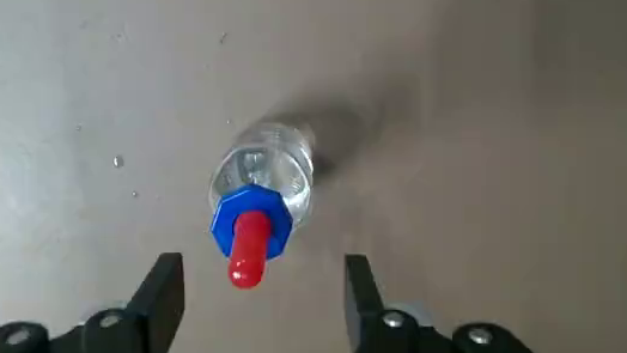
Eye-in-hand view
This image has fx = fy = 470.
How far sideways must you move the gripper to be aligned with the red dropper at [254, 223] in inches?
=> left 0.3 in
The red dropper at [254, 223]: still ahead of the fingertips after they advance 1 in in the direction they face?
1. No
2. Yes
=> 2
